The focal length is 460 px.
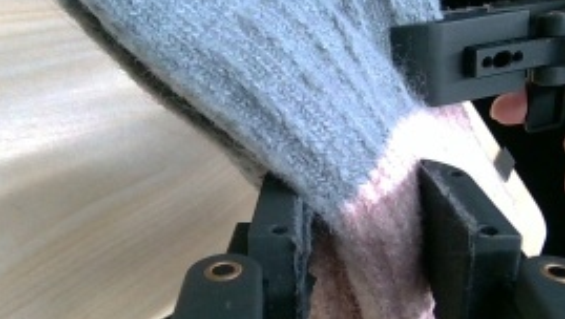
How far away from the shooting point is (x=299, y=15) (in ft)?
0.351

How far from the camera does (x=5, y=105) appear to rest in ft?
0.606

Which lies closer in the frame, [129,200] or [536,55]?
[536,55]

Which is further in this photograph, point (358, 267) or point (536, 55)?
point (536, 55)

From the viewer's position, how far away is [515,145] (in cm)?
47.3

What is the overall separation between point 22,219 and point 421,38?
0.150 m

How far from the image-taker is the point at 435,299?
0.087 meters

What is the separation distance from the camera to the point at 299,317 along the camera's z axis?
76 millimetres

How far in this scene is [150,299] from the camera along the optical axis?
0.185m

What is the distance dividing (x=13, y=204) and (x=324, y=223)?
0.437ft

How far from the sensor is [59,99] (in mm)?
199

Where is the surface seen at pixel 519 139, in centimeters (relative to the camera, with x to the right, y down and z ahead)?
(25.6, -2.2, 47.0)

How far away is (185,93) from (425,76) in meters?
0.070

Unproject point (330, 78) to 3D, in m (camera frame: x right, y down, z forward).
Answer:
(0.010, -0.017, 0.095)

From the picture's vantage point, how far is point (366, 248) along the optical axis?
0.289 ft

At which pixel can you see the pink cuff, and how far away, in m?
[372,286], 0.088 m

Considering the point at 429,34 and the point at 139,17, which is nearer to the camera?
the point at 139,17

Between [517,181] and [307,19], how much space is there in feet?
1.335
